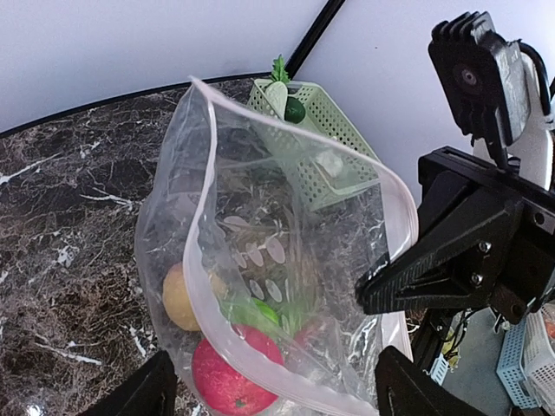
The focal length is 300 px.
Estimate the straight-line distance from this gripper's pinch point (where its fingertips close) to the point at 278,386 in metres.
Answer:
0.05

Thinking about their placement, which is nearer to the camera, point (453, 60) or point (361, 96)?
point (453, 60)

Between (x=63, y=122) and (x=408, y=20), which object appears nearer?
(x=63, y=122)

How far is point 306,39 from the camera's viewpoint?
0.77 metres

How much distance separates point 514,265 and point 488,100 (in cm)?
8.5

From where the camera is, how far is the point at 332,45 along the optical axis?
0.76 meters

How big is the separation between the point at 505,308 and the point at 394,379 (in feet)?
0.31

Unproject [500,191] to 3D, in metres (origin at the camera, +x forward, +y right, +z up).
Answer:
(0.109, 0.107, 0.009)

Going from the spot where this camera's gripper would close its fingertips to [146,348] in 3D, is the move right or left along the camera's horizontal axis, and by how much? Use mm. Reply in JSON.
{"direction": "left", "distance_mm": 150}

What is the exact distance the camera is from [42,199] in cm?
33.0

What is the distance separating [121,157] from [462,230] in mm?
459

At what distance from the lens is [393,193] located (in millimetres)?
115

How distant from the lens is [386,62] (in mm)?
679

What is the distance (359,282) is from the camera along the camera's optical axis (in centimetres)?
12.8

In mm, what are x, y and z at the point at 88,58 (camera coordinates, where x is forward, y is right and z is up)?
(392, -305, 254)

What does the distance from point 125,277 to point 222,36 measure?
52.7 cm

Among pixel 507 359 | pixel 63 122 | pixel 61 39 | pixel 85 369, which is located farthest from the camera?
pixel 507 359

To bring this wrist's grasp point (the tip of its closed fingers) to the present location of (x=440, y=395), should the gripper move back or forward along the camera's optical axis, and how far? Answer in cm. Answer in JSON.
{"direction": "back", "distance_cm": 3.6}

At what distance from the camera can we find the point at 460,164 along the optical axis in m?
0.14

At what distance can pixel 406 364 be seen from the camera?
0.243ft

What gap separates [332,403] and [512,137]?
151 mm

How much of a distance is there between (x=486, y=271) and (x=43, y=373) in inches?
16.05

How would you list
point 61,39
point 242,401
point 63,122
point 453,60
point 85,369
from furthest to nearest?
point 63,122 > point 61,39 > point 85,369 > point 242,401 > point 453,60

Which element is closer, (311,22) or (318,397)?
(318,397)

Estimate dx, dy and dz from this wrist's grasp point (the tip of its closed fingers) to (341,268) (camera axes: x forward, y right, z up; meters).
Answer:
(0.043, 0.031, 0.026)

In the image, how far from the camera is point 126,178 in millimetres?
414

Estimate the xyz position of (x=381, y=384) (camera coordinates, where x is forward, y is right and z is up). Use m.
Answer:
(0.086, 0.039, -0.061)
